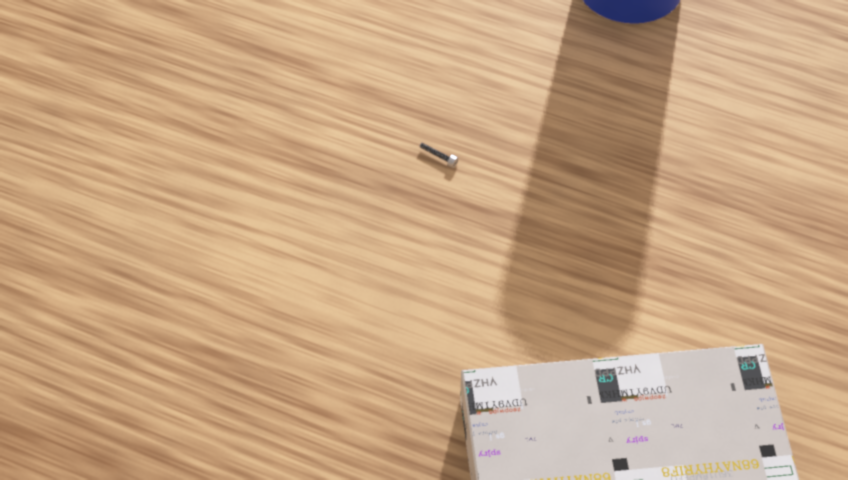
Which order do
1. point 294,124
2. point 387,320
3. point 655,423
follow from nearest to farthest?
1. point 655,423
2. point 387,320
3. point 294,124

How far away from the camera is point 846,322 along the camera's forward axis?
0.704m

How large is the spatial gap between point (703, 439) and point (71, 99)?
0.337 meters

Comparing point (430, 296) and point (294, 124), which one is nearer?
point (430, 296)

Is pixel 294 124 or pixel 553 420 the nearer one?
pixel 553 420

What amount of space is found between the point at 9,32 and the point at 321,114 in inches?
6.36

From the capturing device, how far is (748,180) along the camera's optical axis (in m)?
0.748

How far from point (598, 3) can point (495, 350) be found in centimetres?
19.8

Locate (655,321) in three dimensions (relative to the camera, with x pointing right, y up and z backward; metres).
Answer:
(0.099, -0.035, -0.704)

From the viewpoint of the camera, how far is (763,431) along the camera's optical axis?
0.645 m

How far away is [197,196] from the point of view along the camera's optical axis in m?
0.740

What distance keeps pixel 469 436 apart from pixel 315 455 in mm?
65

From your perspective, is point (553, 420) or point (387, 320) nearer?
point (553, 420)

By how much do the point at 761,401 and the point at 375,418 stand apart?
0.156 meters

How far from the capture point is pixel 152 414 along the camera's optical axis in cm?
67.5

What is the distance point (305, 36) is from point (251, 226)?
116 millimetres

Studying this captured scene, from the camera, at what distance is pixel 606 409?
0.650m

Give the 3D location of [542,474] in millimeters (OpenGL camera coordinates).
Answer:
(46, -91, -634)

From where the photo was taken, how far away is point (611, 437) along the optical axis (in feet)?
2.110

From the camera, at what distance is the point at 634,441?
0.642 m

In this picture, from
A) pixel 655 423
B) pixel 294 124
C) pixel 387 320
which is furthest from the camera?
pixel 294 124

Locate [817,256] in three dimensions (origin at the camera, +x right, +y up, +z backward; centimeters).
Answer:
(17.4, -0.7, -72.4)

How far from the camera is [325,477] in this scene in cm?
65.9
